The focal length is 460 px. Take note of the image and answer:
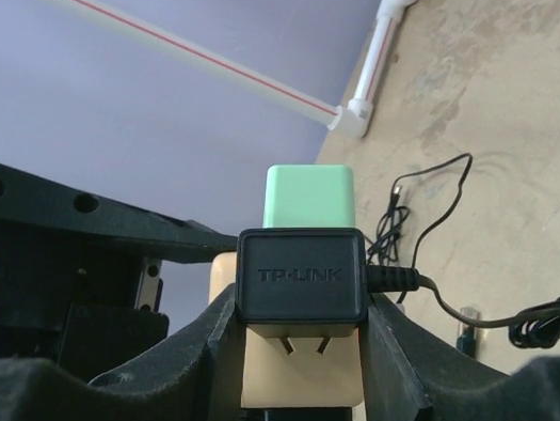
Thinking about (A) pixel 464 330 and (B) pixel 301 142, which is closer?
(A) pixel 464 330

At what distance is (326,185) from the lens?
0.212 metres

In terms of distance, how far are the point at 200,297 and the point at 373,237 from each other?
391mm

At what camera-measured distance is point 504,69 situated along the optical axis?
1.311 ft

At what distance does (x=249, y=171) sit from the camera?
0.747m

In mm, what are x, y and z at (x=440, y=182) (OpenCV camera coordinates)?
(154, -27, 435)

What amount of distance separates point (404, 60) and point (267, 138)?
252mm

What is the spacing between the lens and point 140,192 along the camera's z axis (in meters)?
0.716

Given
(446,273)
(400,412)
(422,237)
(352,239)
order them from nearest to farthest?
(400,412), (352,239), (446,273), (422,237)

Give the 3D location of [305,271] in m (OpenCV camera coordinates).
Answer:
(0.007, 0.016, 0.123)

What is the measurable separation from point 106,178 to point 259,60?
28.9 cm

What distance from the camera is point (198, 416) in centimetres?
7.6

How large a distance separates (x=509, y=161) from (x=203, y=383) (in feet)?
1.148

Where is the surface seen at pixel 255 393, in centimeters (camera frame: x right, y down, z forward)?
(-0.8, 6.3, 16.0)

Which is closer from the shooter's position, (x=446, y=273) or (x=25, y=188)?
(x=25, y=188)

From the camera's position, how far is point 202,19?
2.200ft

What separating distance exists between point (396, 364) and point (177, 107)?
0.663m

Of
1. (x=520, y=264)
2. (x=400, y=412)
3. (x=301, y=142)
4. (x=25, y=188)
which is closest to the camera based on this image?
(x=400, y=412)

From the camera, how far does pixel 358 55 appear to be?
0.732 meters

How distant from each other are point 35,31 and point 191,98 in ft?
0.706

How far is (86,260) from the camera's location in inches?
8.69

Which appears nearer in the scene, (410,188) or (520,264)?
(520,264)

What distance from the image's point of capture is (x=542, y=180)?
325mm
